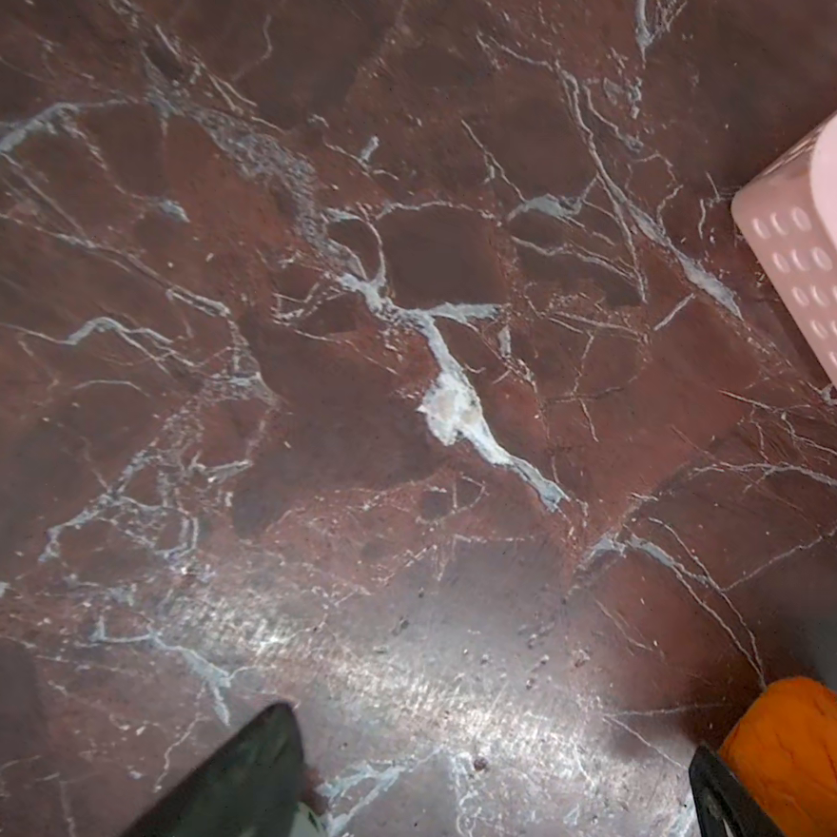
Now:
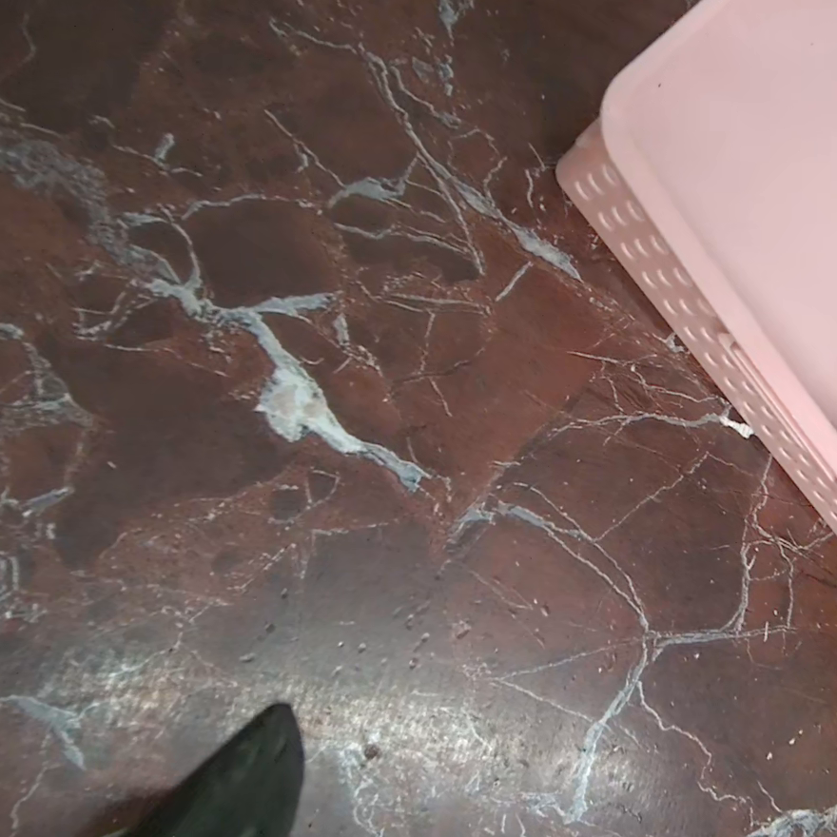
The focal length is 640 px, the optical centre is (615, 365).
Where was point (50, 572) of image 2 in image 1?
[224, 537]
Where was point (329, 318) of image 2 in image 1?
[495, 329]
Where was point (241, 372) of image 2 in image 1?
[409, 372]
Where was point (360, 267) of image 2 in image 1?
[530, 282]
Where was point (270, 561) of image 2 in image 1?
[412, 559]
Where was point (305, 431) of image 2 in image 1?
[460, 437]
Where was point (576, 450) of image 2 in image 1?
[716, 493]
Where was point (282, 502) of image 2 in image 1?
[430, 503]
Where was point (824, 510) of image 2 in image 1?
out of view
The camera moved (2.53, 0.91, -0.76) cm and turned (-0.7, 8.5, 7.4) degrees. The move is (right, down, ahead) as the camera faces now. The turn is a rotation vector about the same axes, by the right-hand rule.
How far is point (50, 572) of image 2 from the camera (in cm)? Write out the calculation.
Match in image 1: (224, 537)
Lens distortion: small, but non-square pixels can throw off triangulation
Estimated depth ≈ 20.7 cm
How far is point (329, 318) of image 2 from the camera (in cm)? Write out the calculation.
Match in image 1: (495, 329)
Lens distortion: small
With the camera's turn undone = (495, 329) rotated by (0.7, -8.5, -7.4) degrees = (389, 342)
Disparity in x = 389 - 329 = 60 px
Pixels from centre = 389 - 615 = -226 px
Depth = (focal length * move right - pixels from centre * move ahead) / disparity = (640 * 2.53 - (-226) * (-0.76)) / 60 = (1619.2 - 171.76) / 60 = 1447.44 / 60 = 24.1 cm
